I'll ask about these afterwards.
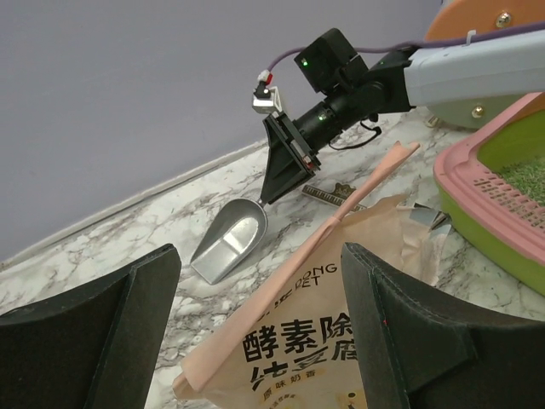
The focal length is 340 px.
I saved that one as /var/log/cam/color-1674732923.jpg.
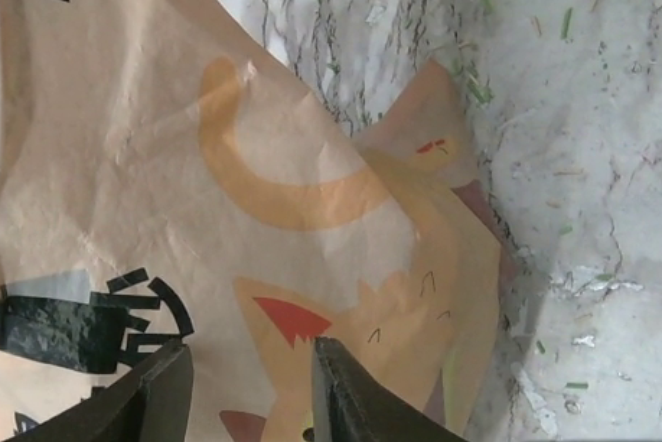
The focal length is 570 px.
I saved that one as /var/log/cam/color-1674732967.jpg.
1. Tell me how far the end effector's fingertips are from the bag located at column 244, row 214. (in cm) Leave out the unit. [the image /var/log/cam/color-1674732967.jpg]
3.5
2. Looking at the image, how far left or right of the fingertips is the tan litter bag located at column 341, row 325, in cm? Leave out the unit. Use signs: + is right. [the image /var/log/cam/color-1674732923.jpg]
+5.1
